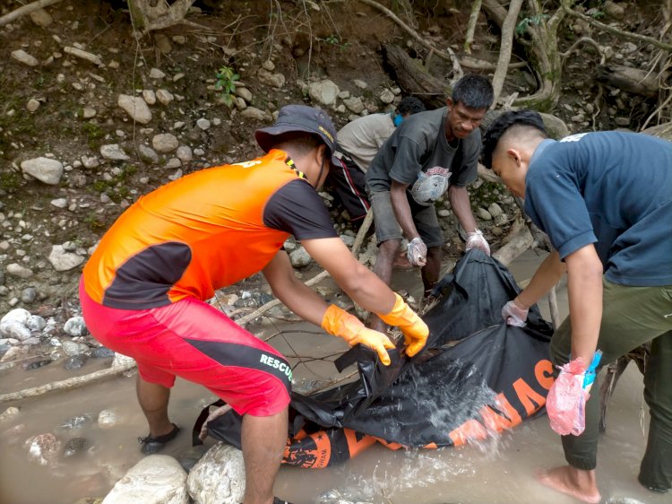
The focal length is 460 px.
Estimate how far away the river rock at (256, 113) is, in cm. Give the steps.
Edge pixels: (241, 111), (271, 119)
Actual span ≈ 23.9 cm
Span in the image = √((271 − 241)² + (119 − 111)²) = 31 px
Depth = focal length × actual span / span in the image = 460 × 23.9 / 31 = 354.6 cm
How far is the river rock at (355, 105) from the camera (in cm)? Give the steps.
Edge pixels: (344, 105), (363, 105)
Actual span ≈ 17.3 cm
Span in the image = 363 − 344 = 19 px
Depth = focal length × actual span / span in the image = 460 × 17.3 / 19 = 418.8 cm
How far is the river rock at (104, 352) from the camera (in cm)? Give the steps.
Edge pixels: (91, 353), (114, 353)
Actual span ≈ 12.2 cm
Span in the image = 114 − 91 = 23 px
Depth = focal length × actual span / span in the image = 460 × 12.2 / 23 = 244.0 cm
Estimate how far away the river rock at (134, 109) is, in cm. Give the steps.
Edge pixels: (119, 94), (148, 122)
Actual span ≈ 27.2 cm
Span in the image = √((148 − 119)² + (122 − 94)²) = 40 px
Depth = focal length × actual span / span in the image = 460 × 27.2 / 40 = 312.8 cm
